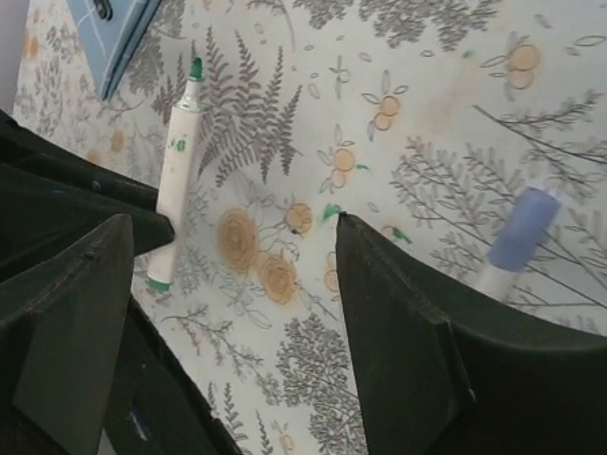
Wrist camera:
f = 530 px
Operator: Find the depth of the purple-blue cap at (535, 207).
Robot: 19 cm from the camera.
